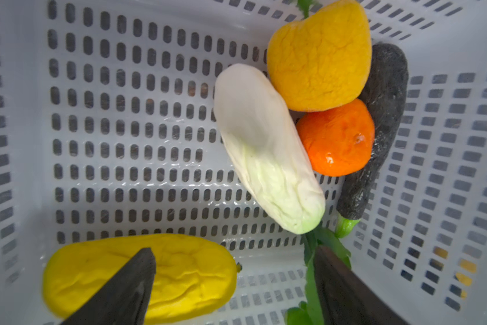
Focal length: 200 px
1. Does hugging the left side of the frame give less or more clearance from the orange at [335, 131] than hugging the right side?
More
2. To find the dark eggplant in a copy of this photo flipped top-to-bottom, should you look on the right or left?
Right
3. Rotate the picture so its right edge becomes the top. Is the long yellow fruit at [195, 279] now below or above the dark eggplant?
Below
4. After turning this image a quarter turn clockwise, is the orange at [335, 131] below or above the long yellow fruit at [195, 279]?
Below
